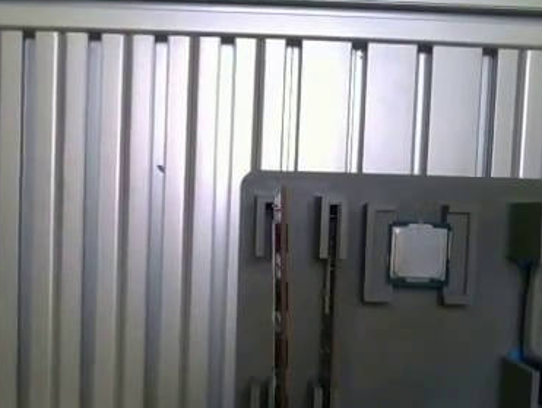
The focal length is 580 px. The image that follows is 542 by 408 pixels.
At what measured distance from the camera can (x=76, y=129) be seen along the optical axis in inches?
13.57

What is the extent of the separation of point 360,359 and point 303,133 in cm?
13.9

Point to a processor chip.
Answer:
[417, 253]

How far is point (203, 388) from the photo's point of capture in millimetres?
344

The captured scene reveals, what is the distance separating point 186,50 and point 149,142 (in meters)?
0.06

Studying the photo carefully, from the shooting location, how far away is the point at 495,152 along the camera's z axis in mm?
357

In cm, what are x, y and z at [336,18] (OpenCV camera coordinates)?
(3.8, -10.9, 35.5)

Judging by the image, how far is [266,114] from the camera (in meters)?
0.35

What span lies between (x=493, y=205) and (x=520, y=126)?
5.2 cm

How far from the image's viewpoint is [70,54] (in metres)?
0.35

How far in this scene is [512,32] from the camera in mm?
360

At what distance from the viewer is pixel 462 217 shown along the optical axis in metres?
0.34

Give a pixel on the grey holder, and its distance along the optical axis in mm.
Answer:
(411, 380), 345 mm

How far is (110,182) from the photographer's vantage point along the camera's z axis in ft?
1.13

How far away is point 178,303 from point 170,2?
181 mm

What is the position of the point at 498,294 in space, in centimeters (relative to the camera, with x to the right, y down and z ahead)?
(13.6, 5.5, 34.9)

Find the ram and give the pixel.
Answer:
(281, 319)
